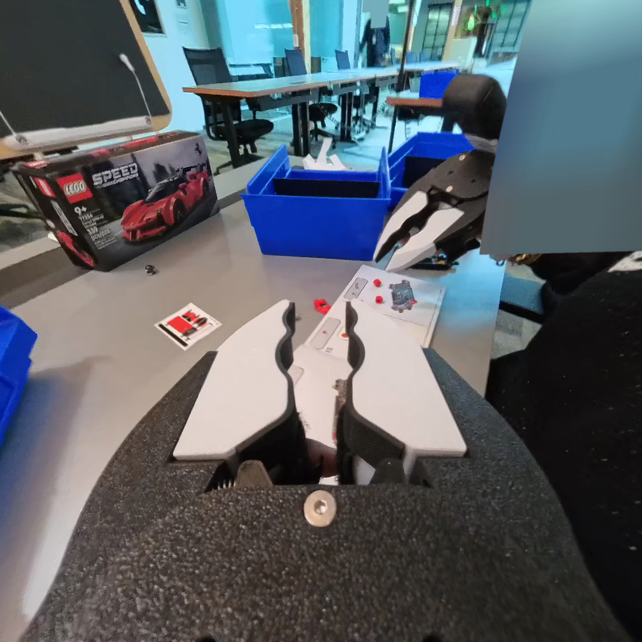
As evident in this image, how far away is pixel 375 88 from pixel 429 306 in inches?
206.35

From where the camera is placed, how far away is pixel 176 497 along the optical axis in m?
0.055

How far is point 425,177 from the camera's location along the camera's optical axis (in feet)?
1.013

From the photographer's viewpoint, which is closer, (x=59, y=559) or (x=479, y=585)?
(x=479, y=585)

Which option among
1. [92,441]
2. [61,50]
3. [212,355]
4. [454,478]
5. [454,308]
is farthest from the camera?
[61,50]

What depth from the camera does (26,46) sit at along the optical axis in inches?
14.33

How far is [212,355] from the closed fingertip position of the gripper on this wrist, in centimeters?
6.7

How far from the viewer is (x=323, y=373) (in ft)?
0.911

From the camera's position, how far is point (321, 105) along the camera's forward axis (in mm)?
3271

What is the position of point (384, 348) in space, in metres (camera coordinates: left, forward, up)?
(-0.022, 0.095, -0.010)

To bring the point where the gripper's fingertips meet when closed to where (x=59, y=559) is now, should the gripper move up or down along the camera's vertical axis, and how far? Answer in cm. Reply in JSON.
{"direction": "down", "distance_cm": 16.6}

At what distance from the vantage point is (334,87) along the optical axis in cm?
300.0

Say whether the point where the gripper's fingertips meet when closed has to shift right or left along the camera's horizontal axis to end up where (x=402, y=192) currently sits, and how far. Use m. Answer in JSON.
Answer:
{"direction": "right", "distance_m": 0.162}

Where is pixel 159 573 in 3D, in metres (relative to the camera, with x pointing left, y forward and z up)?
(0.025, 0.043, -0.040)

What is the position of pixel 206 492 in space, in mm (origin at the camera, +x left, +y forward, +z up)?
(24, 56, -36)

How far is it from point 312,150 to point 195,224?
12.563ft

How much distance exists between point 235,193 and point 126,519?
73.4cm

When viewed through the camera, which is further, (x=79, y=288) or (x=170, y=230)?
(x=170, y=230)

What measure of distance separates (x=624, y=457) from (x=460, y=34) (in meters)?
6.576

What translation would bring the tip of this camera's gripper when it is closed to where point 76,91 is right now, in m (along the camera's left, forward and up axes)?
(0.371, 0.264, 0.340)

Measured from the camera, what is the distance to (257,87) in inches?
91.00

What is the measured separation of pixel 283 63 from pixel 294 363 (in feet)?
21.204

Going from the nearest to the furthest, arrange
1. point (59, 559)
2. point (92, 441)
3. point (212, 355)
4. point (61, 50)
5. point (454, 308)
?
point (212, 355) → point (59, 559) → point (92, 441) → point (454, 308) → point (61, 50)

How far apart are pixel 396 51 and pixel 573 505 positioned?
23.349 ft

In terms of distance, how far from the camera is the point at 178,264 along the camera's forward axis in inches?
17.07

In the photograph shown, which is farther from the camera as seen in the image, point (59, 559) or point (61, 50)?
point (61, 50)

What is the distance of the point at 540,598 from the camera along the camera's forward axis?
40 mm
